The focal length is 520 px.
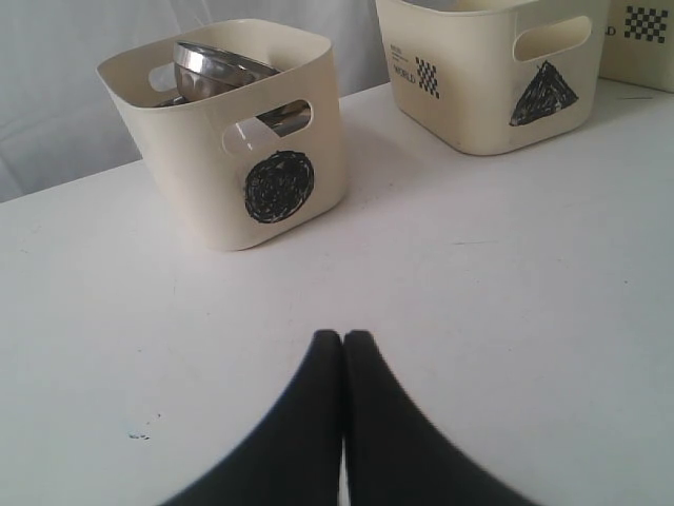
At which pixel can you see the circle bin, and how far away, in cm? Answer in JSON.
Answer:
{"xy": [243, 148], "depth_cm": 41.9}

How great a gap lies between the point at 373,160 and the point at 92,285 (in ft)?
1.00

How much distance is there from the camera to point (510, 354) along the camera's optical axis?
1.047ft

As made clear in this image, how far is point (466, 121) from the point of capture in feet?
1.67

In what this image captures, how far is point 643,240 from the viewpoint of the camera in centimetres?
38.5

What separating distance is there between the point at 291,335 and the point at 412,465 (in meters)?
0.30

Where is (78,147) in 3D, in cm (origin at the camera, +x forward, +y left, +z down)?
(71.1, 35.0, -11.2)

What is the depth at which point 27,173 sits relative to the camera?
27.85 inches

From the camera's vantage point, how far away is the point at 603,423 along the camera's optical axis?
0.896 ft

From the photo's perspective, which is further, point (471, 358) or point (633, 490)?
point (471, 358)

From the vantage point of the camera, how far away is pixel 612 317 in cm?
32.9

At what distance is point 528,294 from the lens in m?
0.36

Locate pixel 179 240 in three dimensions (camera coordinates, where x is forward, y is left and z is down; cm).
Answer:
(49.9, 15.0, 1.1)

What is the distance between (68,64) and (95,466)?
0.53m

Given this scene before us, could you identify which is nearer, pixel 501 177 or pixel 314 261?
pixel 314 261

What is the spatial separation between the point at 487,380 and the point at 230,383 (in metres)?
0.16

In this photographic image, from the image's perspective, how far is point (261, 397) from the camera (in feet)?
1.06

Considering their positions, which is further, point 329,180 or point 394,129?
point 394,129

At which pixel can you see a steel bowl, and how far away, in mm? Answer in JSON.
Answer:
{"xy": [216, 65], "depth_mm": 441}
